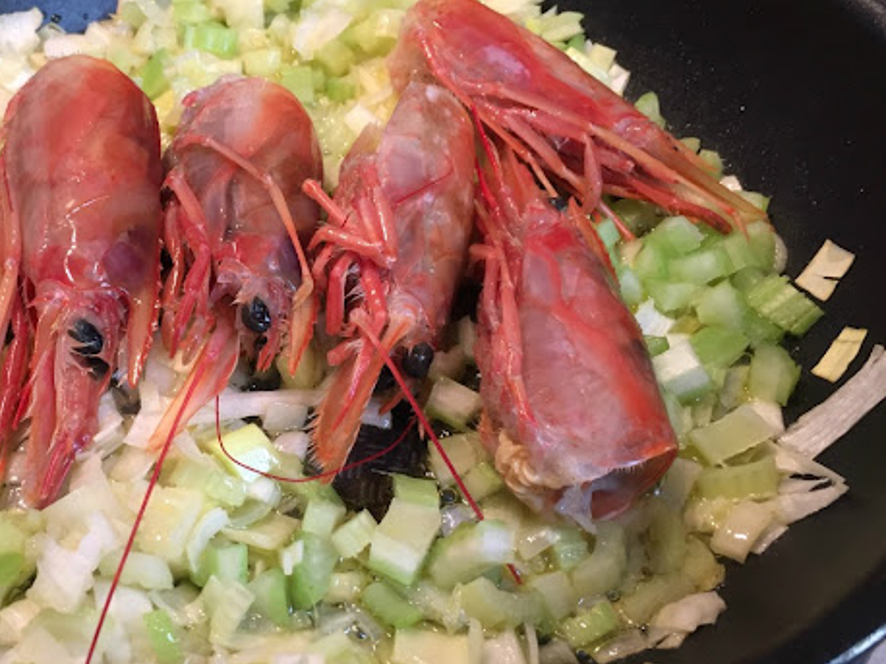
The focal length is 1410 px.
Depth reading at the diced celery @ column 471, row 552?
22.4 cm.
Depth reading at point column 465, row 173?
26.6 cm.
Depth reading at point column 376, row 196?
25.4 cm.
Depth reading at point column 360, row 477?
24.2 cm.
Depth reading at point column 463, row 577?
22.5 cm.
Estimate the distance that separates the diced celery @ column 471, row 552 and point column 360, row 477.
2.6 cm.
